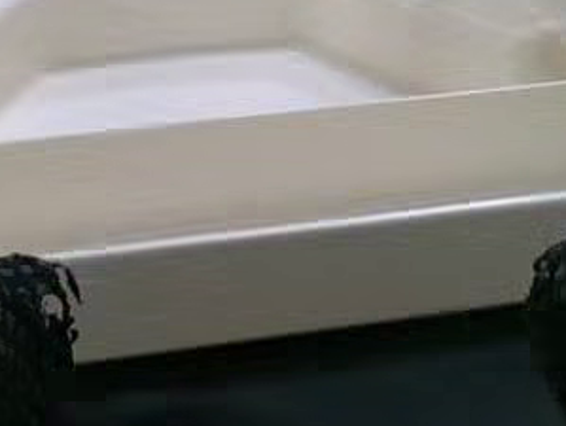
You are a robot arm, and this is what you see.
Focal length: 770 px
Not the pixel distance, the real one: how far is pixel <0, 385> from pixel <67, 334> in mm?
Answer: 21 mm
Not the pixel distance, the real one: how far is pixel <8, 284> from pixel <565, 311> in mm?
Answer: 65 mm
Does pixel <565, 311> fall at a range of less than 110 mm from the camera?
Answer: Yep
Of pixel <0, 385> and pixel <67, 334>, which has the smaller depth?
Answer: Pixel <0, 385>
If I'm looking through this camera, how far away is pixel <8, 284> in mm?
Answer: 85 mm
